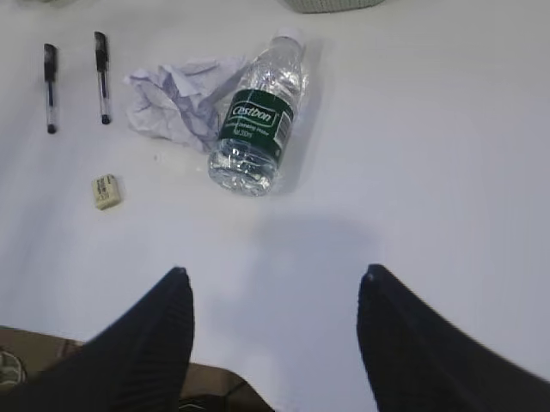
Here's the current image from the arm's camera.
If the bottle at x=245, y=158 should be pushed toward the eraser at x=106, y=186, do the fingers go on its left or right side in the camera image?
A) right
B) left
A) right
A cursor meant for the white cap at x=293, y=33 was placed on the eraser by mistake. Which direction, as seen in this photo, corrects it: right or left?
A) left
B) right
B) right
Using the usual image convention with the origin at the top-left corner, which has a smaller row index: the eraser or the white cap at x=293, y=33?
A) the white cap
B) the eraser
A) the white cap
